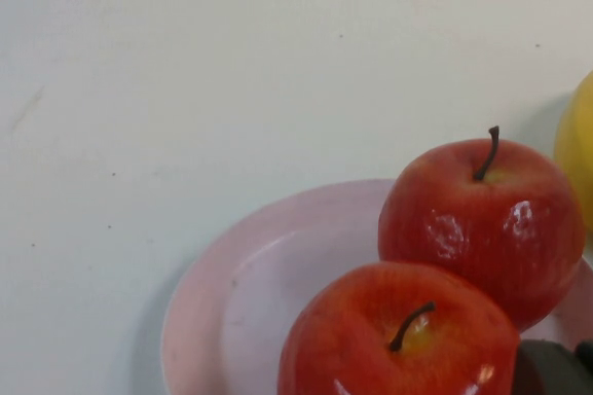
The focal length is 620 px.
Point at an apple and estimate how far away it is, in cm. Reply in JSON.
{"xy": [485, 210], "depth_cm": 21.9}
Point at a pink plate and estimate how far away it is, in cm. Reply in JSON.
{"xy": [238, 300], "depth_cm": 29.3}
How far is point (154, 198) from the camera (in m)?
0.363
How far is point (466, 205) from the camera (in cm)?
22.3
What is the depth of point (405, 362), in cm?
17.3
